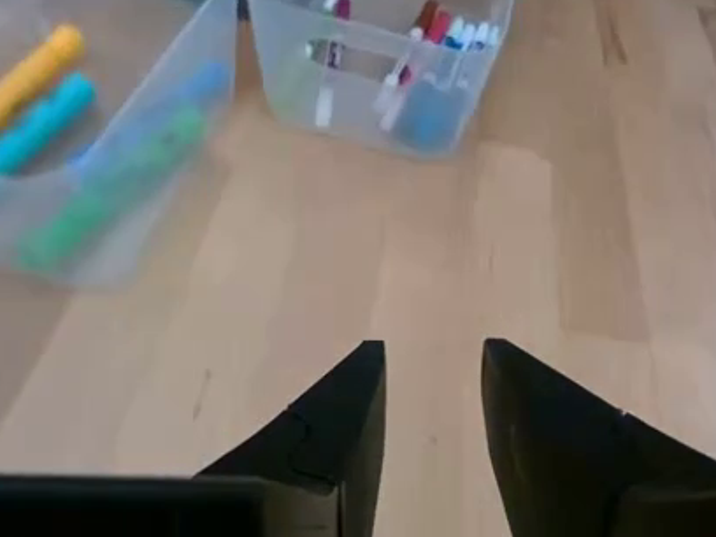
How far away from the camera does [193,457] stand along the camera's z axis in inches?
9.15

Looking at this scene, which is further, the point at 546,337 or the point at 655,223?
the point at 655,223

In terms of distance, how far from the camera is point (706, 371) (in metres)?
0.282

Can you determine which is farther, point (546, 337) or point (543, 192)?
point (543, 192)

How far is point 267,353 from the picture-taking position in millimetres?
262

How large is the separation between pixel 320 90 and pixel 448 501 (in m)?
0.224

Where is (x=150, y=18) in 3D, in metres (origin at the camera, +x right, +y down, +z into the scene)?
(-0.137, -0.165, 0.374)

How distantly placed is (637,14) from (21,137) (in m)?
0.474

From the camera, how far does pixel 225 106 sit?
34.8 cm

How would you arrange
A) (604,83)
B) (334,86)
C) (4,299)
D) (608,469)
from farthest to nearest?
(604,83) → (334,86) → (4,299) → (608,469)

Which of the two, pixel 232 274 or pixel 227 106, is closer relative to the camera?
pixel 232 274

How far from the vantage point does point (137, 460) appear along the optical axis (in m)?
0.229

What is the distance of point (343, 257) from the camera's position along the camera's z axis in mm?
298

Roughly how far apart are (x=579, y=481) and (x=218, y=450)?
0.655 feet

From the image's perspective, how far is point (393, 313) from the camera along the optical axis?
0.282 metres

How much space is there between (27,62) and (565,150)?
334 millimetres

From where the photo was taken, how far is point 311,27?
0.289 meters

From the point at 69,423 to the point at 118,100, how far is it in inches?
7.92

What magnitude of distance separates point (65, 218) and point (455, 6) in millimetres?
334

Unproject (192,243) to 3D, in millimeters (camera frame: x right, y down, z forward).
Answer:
(-85, -13, 293)

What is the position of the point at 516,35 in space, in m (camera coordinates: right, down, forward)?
(0.123, -0.180, 0.437)

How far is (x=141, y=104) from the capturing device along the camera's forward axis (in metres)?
0.249

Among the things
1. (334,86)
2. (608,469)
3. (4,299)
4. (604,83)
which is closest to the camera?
(608,469)
